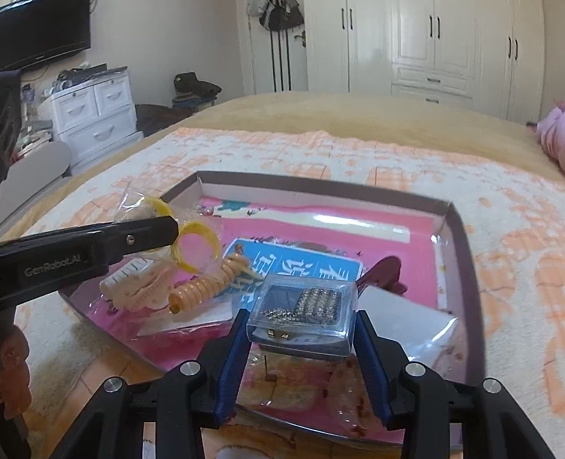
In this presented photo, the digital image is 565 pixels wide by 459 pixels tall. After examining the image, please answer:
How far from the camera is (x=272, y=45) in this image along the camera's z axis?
2.66m

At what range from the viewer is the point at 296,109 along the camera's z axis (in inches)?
35.74

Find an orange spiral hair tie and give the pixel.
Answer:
(204, 289)

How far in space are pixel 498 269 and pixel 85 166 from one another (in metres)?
1.63

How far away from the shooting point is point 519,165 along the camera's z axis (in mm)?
445

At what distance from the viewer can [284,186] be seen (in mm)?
298

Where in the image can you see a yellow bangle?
(197, 243)

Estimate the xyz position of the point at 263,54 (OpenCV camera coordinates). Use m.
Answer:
(-0.268, -2.125, 2.775)

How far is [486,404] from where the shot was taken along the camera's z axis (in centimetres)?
4.6

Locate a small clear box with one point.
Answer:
(305,313)

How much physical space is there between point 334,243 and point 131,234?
173 mm

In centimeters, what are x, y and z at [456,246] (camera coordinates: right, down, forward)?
(14.7, 1.2, 19.5)

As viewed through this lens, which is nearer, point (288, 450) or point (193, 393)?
point (193, 393)

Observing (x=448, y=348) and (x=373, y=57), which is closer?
(x=448, y=348)

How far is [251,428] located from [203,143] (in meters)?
0.58

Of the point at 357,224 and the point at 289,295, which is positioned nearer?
the point at 289,295

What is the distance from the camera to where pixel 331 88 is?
2.32 m

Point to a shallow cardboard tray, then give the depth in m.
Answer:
(459, 234), 0.195 m

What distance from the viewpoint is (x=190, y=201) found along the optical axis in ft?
1.06

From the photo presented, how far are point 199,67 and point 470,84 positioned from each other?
8.508ft

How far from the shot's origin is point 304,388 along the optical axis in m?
0.11
